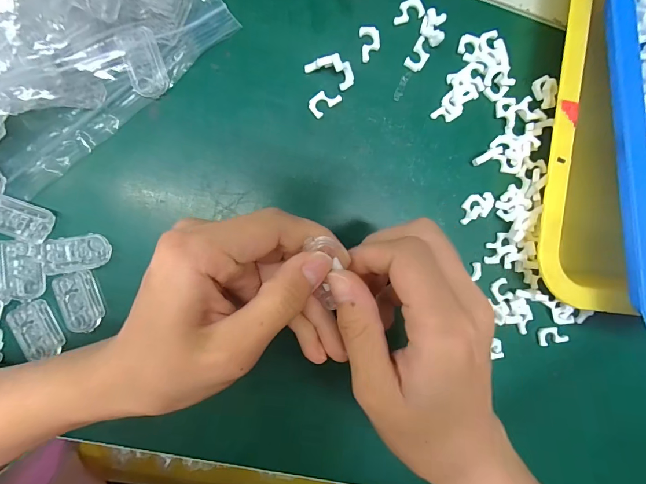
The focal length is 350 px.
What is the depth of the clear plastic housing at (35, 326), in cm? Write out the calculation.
Opposite edges: (22, 303), (50, 356)
Physical size ≈ 3.6 cm
Size in pixels = √((50 − 22)² + (356 − 303)²) = 60 px
Depth = focal length × physical size / size in pixels = 350 × 3.6 / 60 = 21.0 cm
